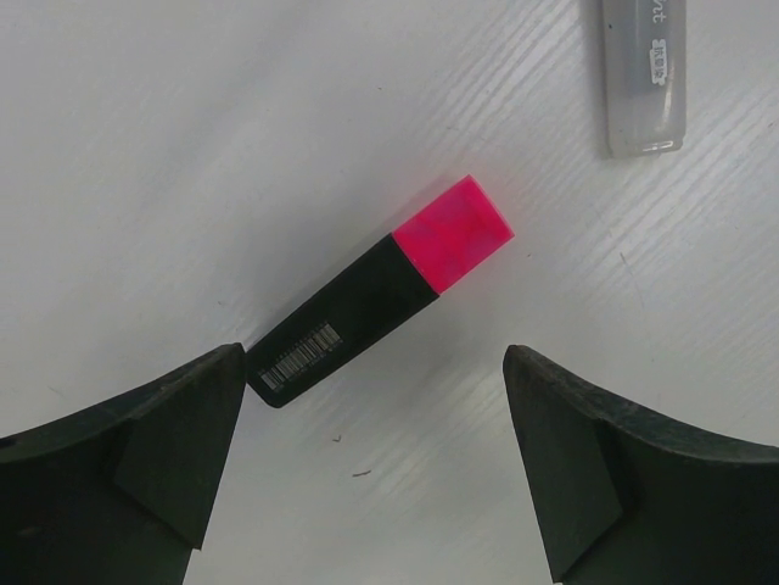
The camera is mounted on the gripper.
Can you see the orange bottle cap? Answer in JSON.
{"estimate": false}

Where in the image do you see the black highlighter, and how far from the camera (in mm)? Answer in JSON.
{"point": [341, 323], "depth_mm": 162}

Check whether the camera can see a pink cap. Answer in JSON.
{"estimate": true}

